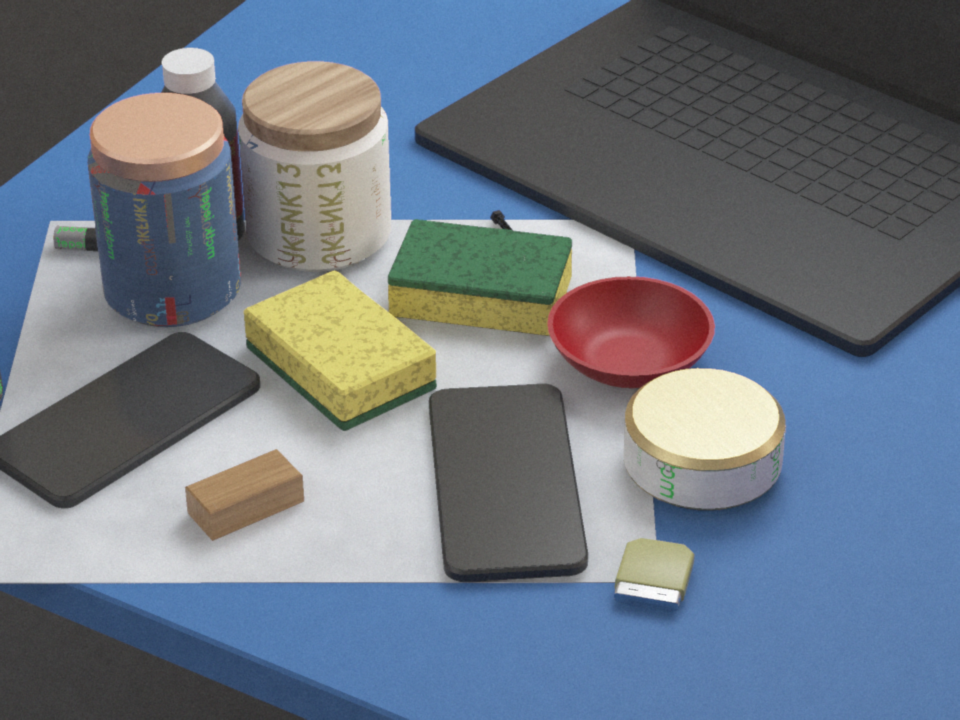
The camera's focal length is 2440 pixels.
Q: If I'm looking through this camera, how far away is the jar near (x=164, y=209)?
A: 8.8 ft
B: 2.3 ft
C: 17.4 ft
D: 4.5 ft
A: D: 4.5 ft
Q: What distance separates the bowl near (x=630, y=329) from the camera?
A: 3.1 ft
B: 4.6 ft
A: B: 4.6 ft
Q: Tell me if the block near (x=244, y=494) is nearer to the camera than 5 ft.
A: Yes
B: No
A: A: Yes
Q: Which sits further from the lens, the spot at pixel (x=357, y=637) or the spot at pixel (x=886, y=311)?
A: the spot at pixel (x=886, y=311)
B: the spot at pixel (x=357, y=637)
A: A: the spot at pixel (x=886, y=311)
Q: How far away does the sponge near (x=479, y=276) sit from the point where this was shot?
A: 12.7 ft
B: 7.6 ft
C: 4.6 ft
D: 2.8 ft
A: C: 4.6 ft
